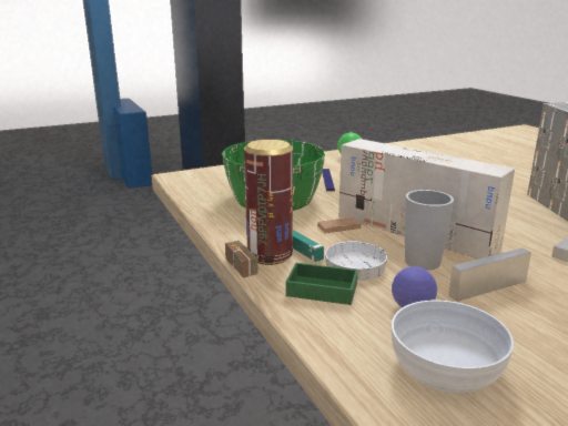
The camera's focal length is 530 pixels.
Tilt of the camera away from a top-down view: 68 deg
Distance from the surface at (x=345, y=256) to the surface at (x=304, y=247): 2 inches
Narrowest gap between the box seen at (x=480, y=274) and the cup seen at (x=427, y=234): 2 inches
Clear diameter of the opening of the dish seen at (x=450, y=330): 4 inches
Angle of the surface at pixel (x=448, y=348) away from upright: 90 deg
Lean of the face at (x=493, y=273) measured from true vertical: 0 deg
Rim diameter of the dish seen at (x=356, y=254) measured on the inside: 3 inches
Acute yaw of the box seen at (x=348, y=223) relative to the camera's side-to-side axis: 18 deg
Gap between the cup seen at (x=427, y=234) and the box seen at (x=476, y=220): 1 inch
